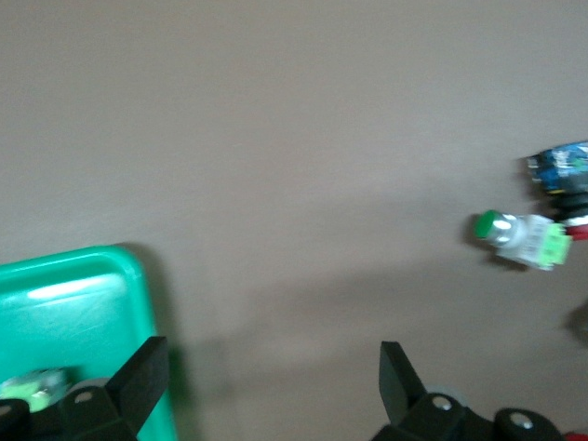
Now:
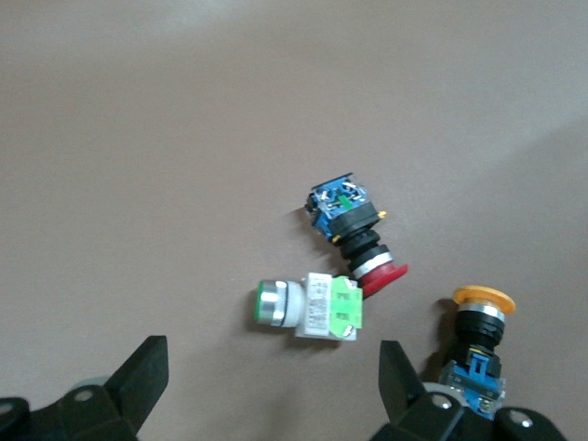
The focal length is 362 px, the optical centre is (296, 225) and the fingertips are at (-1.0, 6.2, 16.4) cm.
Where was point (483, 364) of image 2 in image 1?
out of view
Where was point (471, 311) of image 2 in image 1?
out of view
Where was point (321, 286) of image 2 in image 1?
[541, 226]
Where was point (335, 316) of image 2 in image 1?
[542, 251]
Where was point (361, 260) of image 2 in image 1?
[575, 214]
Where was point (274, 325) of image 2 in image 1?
[492, 244]
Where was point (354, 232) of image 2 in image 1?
[580, 191]
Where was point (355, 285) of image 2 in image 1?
[565, 232]
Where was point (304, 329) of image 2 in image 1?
[517, 253]
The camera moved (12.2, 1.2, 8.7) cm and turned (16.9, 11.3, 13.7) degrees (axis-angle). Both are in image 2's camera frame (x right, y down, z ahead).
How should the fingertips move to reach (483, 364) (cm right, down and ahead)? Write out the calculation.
Match in image 1: out of view, so can't triangulate
Depth ≈ 20.8 cm
Right of the camera = (x - centre x) × depth / focal length = (483 - 296) × 20.8 / 362 = 10.7 cm
Down from the camera = (y - centre y) × depth / focal length = (364 - 225) × 20.8 / 362 = 8.0 cm
Offset = (right, down, depth) - fingertips = (10.7, 8.0, 20.8) - (-1.0, 6.2, 16.4) = (11.7, 1.8, 4.4) cm
Between the fingers? no
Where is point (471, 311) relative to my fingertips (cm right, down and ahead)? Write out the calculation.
Match in image 1: out of view, so can't triangulate
Depth ≈ 23.0 cm
Right of the camera = (x - centre x) × depth / focal length = (471 - 296) × 23.0 / 362 = 11.1 cm
Down from the camera = (y - centre y) × depth / focal length = (311 - 225) × 23.0 / 362 = 5.5 cm
Offset = (right, down, depth) - fingertips = (11.1, 5.5, 23.0) - (-1.0, 6.2, 16.4) = (12.1, -0.7, 6.6) cm
Between the fingers? no
